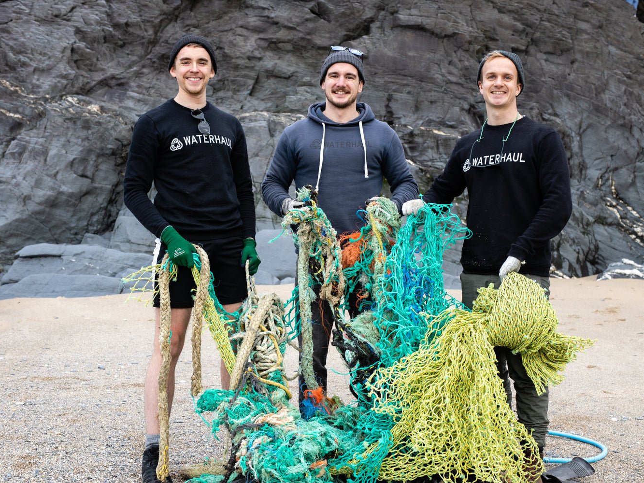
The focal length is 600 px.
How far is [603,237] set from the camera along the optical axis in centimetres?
1260

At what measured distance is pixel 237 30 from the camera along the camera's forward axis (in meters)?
14.0

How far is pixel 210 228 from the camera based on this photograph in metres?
3.21

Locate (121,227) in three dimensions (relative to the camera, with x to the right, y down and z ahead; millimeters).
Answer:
(-4274, -293, 12793)

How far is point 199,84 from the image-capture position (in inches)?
127

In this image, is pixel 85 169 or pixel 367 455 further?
pixel 85 169

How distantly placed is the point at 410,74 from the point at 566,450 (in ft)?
37.7

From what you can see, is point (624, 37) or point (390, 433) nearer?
point (390, 433)

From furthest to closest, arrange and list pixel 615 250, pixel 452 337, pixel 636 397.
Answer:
pixel 615 250 > pixel 636 397 > pixel 452 337

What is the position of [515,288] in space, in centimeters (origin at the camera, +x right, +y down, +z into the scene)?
(86, 21, 264)

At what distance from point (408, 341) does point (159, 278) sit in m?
1.27

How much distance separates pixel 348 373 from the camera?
2766 millimetres

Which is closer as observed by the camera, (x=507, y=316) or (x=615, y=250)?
(x=507, y=316)

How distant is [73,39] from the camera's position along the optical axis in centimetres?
1332

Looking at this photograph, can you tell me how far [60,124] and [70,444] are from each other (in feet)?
36.0

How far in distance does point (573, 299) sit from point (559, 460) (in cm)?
599

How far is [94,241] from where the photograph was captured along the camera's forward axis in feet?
42.7

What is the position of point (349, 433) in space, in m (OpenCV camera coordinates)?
(0.13, 0.90, 2.81)

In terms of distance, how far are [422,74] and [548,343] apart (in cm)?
1200

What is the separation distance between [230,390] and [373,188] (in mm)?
1371

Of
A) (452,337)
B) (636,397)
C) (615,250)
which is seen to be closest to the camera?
(452,337)

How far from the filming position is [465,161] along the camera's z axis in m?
3.17

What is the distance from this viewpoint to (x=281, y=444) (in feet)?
8.16
